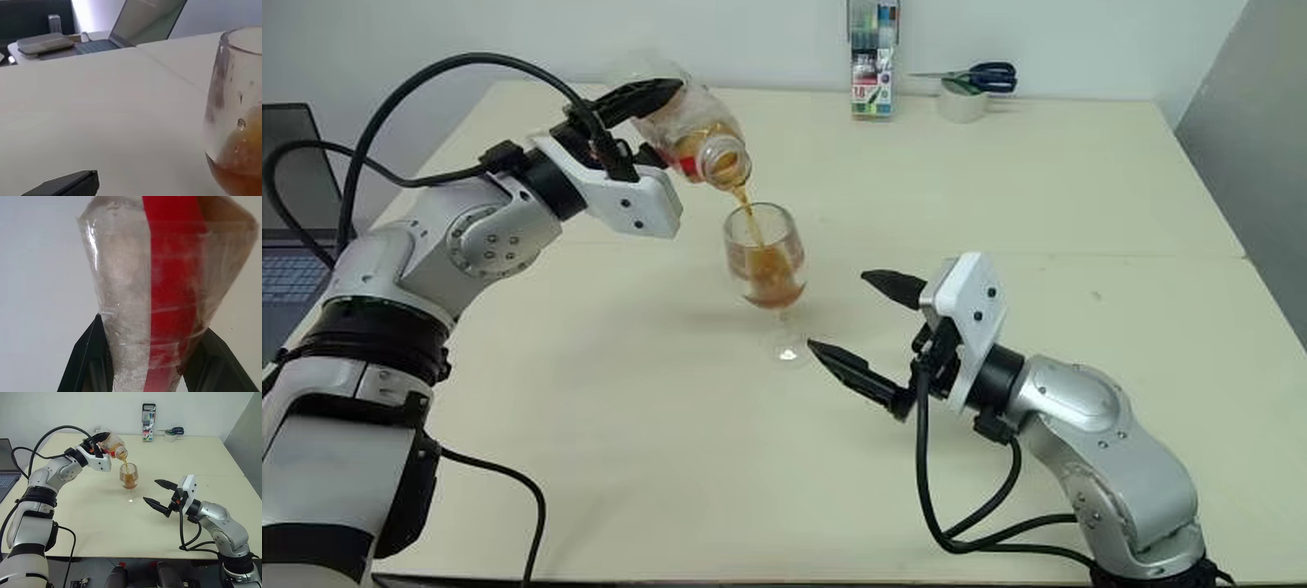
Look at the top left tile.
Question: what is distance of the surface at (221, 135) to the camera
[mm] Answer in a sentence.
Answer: The distance between the lens and the surface at (221, 135) is 187 millimeters.

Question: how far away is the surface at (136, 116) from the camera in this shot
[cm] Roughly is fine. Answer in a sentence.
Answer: In this image, the depth of the surface at (136, 116) is roughly 49 centimeters.

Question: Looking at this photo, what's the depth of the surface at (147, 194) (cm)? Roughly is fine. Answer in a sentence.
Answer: The estimated depth of the surface at (147, 194) from the camera is 35 centimeters.

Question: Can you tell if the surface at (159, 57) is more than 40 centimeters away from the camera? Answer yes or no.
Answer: yes

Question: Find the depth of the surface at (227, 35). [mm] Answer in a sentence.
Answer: Seen from the camera, the surface at (227, 35) lies at a depth of 190 millimeters.

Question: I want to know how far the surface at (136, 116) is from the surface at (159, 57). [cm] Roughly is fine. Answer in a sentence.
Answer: A straight line from the surface at (136, 116) to the surface at (159, 57) would be 23 centimeters long.

